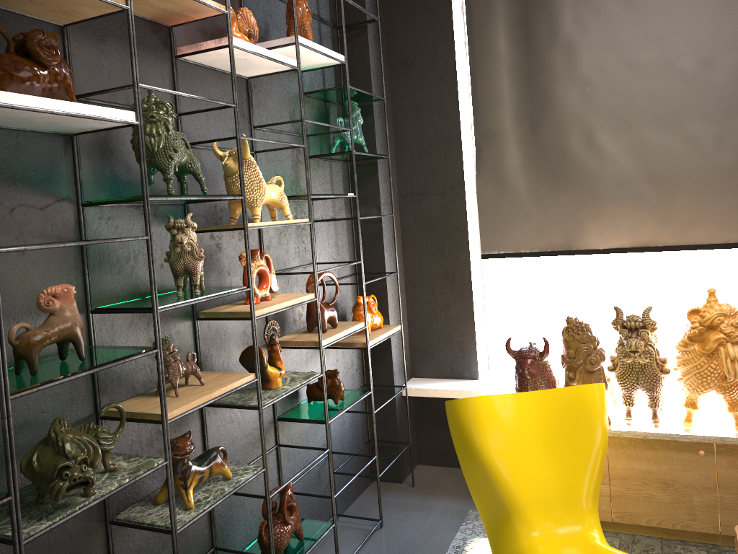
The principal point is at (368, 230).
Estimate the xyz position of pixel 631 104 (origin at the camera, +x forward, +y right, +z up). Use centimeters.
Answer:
(347, 143, 68)

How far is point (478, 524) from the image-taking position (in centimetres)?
324

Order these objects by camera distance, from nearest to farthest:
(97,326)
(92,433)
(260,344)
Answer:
(92,433), (97,326), (260,344)

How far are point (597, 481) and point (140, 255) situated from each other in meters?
1.91

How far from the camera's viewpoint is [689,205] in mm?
3383

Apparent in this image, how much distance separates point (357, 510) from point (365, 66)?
2522 mm

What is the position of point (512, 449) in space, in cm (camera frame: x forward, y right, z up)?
(244, 55, -84)

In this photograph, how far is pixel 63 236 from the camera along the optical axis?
1935mm

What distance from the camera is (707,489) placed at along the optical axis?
2.87 meters

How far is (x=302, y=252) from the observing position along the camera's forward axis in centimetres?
325

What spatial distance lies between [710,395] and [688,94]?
5.14 ft

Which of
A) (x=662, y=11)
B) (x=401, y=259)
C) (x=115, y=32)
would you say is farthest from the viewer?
(x=401, y=259)

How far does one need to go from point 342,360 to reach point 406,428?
0.70 meters

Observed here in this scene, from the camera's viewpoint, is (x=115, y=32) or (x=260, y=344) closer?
(x=115, y=32)

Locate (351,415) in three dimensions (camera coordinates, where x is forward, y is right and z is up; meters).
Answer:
(3.66, -0.10, -1.06)

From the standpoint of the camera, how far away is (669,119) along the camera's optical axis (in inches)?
134

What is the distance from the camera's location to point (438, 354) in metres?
3.99

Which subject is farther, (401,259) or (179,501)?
(401,259)

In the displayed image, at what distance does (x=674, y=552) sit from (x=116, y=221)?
276 centimetres

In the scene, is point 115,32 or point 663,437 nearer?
point 115,32

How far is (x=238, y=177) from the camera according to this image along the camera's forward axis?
2465 mm

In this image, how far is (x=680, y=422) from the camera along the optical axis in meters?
3.02

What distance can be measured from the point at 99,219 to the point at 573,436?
1907 millimetres
